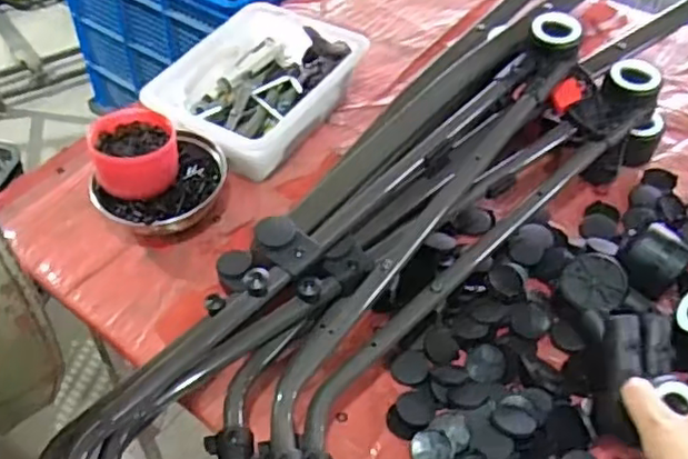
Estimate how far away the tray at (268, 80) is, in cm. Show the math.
Opposite edges: (230, 169), (364, 35)
Actual size ≈ 23.5 cm
Apparent size = √((364 - 230)² + (169 - 35)²) = 190 px
Focal length ≈ 710 px
Distance from the camera = focal length · actual size / apparent size = 710 · 23.5 / 190 = 87.8 cm
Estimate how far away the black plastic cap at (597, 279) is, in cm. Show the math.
Opposite edges: (557, 283), (628, 283)
Actual size ≈ 6.5 cm
Apparent size = 628 - 557 = 71 px
Distance from the camera = focal length · actual size / apparent size = 710 · 6.5 / 71 = 65.0 cm
